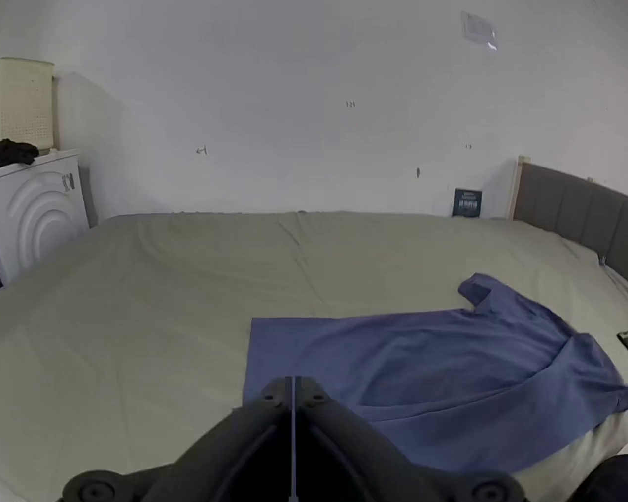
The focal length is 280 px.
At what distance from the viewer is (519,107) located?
3.670 feet

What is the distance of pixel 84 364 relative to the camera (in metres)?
0.322

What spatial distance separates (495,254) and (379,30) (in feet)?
3.366

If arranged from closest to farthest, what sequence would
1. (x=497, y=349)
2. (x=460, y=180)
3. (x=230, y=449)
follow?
(x=230, y=449) → (x=497, y=349) → (x=460, y=180)

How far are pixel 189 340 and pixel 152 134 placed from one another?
1.066 meters

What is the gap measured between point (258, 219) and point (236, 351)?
0.685 m

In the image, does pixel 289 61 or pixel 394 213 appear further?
pixel 394 213

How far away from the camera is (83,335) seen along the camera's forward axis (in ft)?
1.236

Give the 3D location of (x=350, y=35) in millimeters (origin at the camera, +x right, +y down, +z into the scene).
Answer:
(173, -921, 966)

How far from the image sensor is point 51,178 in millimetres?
755

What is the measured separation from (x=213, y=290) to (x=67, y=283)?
0.410m

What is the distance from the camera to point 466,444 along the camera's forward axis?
0.251m

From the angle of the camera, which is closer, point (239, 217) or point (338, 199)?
point (239, 217)

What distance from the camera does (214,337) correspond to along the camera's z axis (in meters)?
0.425

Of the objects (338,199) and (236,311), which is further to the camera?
(338,199)

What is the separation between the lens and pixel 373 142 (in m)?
1.162

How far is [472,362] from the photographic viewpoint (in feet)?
1.253

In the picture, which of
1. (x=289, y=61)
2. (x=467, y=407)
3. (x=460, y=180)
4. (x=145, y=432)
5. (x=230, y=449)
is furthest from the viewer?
(x=460, y=180)

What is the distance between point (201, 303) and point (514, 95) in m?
1.690

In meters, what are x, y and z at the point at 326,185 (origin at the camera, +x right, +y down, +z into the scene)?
(0.057, -0.290, 1.218)

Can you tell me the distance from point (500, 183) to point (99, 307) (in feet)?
5.676

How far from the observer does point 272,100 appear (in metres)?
1.058

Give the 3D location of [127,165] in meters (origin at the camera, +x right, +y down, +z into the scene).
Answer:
(-0.870, -0.411, 1.088)
